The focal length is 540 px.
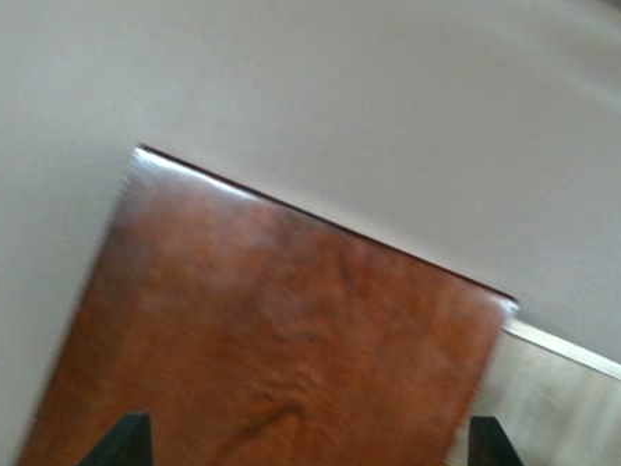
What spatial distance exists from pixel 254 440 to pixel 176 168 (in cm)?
17.9

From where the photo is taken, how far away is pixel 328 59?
553 mm

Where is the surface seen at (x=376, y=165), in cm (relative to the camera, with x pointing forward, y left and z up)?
(54.4, -6.7, 6.8)

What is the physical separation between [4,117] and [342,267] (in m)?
0.456

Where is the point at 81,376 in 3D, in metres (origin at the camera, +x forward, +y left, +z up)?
(0.356, 0.147, -0.093)

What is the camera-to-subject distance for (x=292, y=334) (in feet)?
1.109

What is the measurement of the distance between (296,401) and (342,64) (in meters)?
0.352

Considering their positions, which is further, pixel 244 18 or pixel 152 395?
pixel 244 18

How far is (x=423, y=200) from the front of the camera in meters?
0.538

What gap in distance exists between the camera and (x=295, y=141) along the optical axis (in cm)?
55.5

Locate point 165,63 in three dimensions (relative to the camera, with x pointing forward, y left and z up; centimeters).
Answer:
(57.4, 15.0, 17.7)

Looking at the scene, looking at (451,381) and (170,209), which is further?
(170,209)

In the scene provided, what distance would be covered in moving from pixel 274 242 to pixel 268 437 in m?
0.123

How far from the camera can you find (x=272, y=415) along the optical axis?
1.111 feet

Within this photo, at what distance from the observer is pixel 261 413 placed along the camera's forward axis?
340 mm

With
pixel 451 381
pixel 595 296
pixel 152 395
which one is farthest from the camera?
pixel 595 296

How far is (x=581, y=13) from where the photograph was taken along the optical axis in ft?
1.716

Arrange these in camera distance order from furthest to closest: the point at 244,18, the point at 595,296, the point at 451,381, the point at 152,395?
1. the point at 244,18
2. the point at 595,296
3. the point at 152,395
4. the point at 451,381

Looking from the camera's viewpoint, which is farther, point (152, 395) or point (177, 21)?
point (177, 21)

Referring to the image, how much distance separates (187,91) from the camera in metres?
0.571

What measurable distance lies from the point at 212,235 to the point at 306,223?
60mm

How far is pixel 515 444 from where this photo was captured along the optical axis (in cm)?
40.6

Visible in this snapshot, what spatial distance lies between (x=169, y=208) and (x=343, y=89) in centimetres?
26.8
